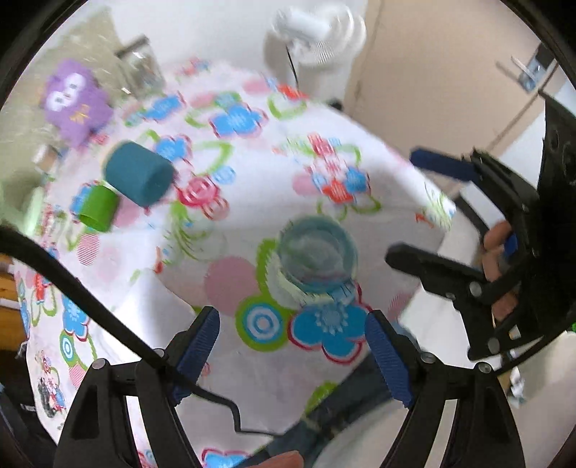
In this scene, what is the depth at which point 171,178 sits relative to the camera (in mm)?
234

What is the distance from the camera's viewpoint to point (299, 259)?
152mm

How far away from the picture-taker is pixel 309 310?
21.1 cm

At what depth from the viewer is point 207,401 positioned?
0.18m

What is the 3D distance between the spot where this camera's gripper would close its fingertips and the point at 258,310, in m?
0.09

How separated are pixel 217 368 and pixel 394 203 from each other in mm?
274

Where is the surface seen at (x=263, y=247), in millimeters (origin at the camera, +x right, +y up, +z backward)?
(-28, 4, -228)

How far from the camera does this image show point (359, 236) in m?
0.23

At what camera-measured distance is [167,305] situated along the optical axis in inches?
6.23

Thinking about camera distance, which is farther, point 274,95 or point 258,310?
point 274,95

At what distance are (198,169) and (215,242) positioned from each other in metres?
0.11

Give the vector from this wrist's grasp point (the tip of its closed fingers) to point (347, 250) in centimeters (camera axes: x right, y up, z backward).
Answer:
(4.2, 3.5, -2.7)

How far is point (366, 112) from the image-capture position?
3.643 ft

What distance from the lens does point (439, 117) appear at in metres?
0.75

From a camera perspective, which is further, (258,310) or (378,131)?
(378,131)

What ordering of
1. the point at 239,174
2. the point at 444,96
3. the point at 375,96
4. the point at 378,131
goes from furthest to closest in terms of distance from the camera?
the point at 378,131 > the point at 375,96 > the point at 444,96 > the point at 239,174

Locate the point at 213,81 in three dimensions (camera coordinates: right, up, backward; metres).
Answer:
(-0.152, 0.336, -0.321)

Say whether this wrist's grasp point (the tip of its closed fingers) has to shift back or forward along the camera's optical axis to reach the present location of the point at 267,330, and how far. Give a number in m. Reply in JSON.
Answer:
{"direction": "forward", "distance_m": 0.074}

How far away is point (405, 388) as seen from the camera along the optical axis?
0.06 meters

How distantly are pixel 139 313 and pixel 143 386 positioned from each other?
116 mm

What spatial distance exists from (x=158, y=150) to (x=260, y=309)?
0.28 meters

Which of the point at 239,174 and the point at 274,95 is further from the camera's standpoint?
the point at 274,95

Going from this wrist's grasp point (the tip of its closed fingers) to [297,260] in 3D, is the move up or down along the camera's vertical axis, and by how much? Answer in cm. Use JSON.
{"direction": "up", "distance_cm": 2.8}

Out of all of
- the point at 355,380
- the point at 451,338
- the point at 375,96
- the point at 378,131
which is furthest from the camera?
the point at 378,131

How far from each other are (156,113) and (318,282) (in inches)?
16.09

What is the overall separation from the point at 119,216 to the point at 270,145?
9.02 inches

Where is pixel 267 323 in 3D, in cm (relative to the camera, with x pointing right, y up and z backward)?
(-2.2, -7.0, -20.6)
